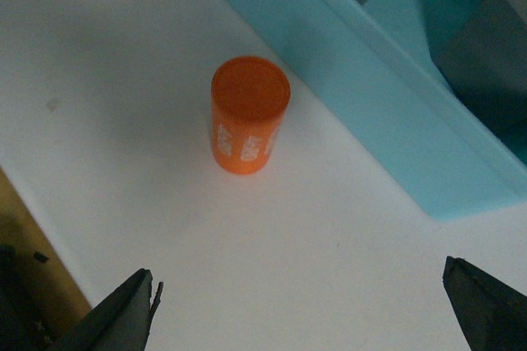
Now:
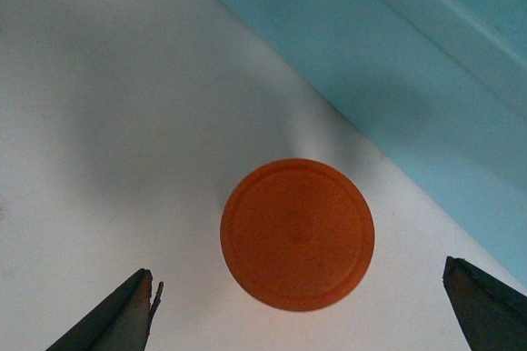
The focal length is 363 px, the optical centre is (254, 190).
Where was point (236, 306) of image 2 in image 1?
[211, 177]
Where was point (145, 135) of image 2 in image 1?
[158, 67]
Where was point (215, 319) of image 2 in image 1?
[196, 183]
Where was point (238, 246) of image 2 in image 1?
[220, 94]
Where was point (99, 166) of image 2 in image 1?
[125, 82]
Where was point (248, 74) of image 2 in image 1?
[229, 37]
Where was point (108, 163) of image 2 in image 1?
[131, 81]
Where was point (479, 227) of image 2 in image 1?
[366, 137]
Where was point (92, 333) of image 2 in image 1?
on the gripper
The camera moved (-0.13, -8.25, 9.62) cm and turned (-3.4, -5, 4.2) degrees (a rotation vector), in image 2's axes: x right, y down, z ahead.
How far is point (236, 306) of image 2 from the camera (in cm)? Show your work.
In image 1: (211, 177)
Lens distortion: small
Without the rotation = (211, 177) rotated by (3.4, 5, -4.2) degrees = (241, 158)
Shift in y = 158 - 306 = -148 px
Pixels from centre = 158 - 190 = -32 px
Depth = (focal length · move down - pixels from centre · move ahead) / shift = (363 · (-8.25) - (-32) · 9.62) / (-148) = (-2994.75 - (-307.84)) / (-148) = -2686.91 / (-148) = 18.2 cm
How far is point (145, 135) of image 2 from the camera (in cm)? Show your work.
In image 1: (158, 67)
Lens distortion: small
Without the rotation = (158, 67) rotated by (3.4, 5, -4.2) degrees = (180, 52)
Shift in y = 52 - 135 = -83 px
Pixels from centre = 52 - 190 = -138 px
Depth = (focal length · move down - pixels from centre · move ahead) / shift = (363 · (-8.25) - (-138) · 9.62) / (-83) = (-2994.75 - (-1327.56)) / (-83) = -1667.19 / (-83) = 20.1 cm
